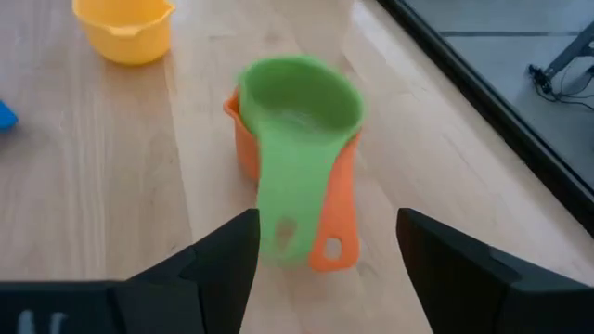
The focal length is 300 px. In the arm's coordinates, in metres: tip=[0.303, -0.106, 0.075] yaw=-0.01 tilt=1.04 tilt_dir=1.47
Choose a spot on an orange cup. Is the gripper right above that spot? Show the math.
Orange cup: at (329, 233)
Where the gripper would land: (293, 291)
Gap right in the image ≈ 0.012 m
Gap up in the image ≈ 0.015 m
Image right, in the arm's axes = (cos(yaw), sin(yaw)) = (cos(-0.01), sin(-0.01)) = (1.000, -0.010)
Image up, in the arm's axes = (-sin(yaw), cos(yaw)) = (0.010, 1.000)
Move = gap right × image right + gap up × image up = 0.012 × (1.000, -0.010) + 0.015 × (0.010, 1.000) = (0.012, 0.015) m
Target = tip + move = (0.303, -0.106) + (0.012, 0.015) = (0.315, -0.091) m
Length of the move = √(0.012² + 0.015²) = 0.019 m
Lined up (within 0.02 m)? 0.019 < 0.02, so yes
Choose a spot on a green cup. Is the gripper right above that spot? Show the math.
Green cup: at (297, 103)
Where the gripper would land: (293, 291)
Gap right in the image ≈ -0.003 m
Gap up in the image ≈ 0.122 m
Image right, in the arm's axes = (cos(yaw), sin(yaw)) = (cos(-0.01), sin(-0.01)) = (1.000, -0.010)
Image up, in the arm's axes = (-sin(yaw), cos(yaw)) = (0.010, 1.000)
Move = gap right × image right + gap up × image up = -0.003 × (1.000, -0.010) + 0.122 × (0.010, 1.000) = (-0.002, 0.122) m
Target = tip + move = (0.303, -0.106) + (-0.002, 0.122) = (0.301, 0.016) m
Length of the move = √((-0.002)² + 0.122²) = 0.122 m
Lined up (within 0.02 m)? 0.122 ≥ 0.02, so no
